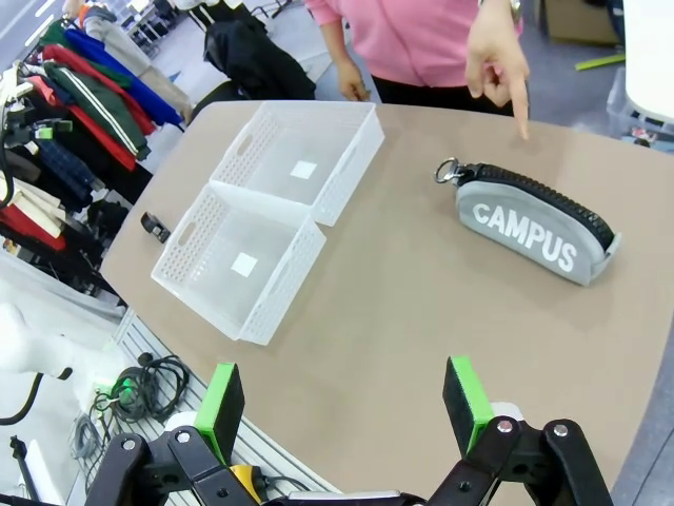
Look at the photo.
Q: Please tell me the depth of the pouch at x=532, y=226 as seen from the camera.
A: The depth is 16 in.
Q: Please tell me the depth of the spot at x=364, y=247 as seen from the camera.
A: The depth is 22 in.
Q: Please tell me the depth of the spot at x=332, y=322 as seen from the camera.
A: The depth is 21 in.
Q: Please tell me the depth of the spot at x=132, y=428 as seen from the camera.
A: The depth is 32 in.
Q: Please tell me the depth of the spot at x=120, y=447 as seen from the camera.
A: The depth is 3 in.
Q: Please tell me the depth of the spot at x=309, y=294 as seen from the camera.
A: The depth is 23 in.
